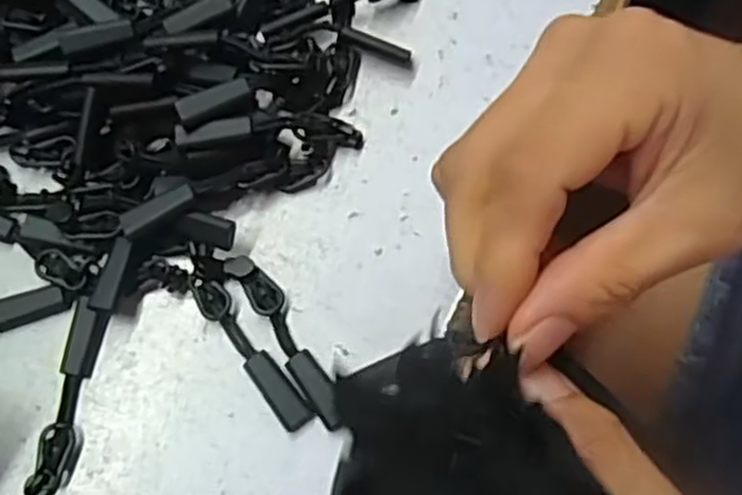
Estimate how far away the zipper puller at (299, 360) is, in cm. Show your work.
Opposite edges: (236, 256), (341, 426)
Actual size ≈ 5.9 cm
Apparent size = √((341 - 236)² + (426 - 256)²) = 200 px
Focal length ≈ 790 px
Distance from the camera = focal length · actual size / apparent size = 790 · 5.9 / 200 = 23.3 cm
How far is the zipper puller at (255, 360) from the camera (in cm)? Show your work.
Opposite edges: (196, 279), (302, 426)
Actual size ≈ 5.4 cm
Apparent size = √((302 - 196)² + (426 - 279)²) = 181 px
Distance from the camera = focal length · actual size / apparent size = 790 · 5.4 / 181 = 23.6 cm
